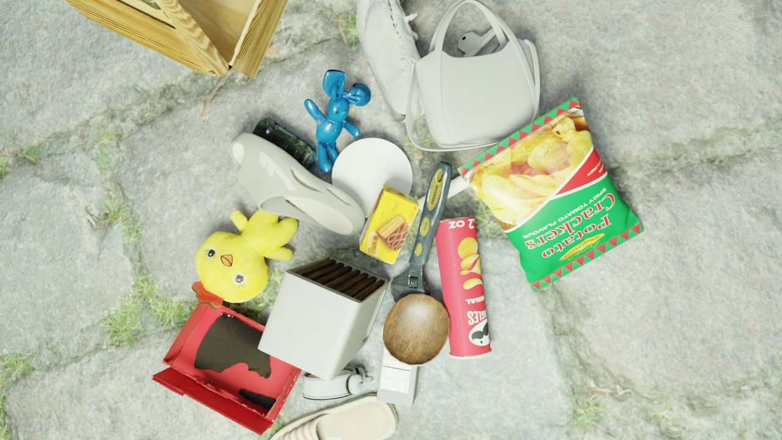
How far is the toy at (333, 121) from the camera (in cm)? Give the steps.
Edge pixels: (370, 91), (317, 162)
Real size across the view: about 14.7 cm
Size in the image = sqrt((370 - 317)^2 + (162 - 91)^2) = 89 px
Focal length: about 560 px
Distance = focal length * real size / size in the image = 560 * 14.7 / 89 = 92.5 cm
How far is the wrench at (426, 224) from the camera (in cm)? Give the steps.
Edge pixels: (440, 161), (415, 294)
Real size across the view: about 21.6 cm
Size in the image = sqrt((440 - 415)^2 + (294 - 161)^2) = 135 px
Distance = focal length * real size / size in the image = 560 * 21.6 / 135 = 89.6 cm
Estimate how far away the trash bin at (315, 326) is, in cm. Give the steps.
Edge pixels: (342, 261), (300, 369)
Real size across the view: about 17.8 cm
Size in the image = sqrt((342 - 300)^2 + (369 - 261)^2) = 116 px
Distance = focal length * real size / size in the image = 560 * 17.8 / 116 = 85.9 cm
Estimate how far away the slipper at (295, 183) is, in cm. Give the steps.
Edge pixels: (230, 145), (359, 233)
Real size across the view: about 25.7 cm
Size in the image = sqrt((359 - 230)^2 + (233 - 145)^2) = 156 px
Distance = focal length * real size / size in the image = 560 * 25.7 / 156 = 92.3 cm
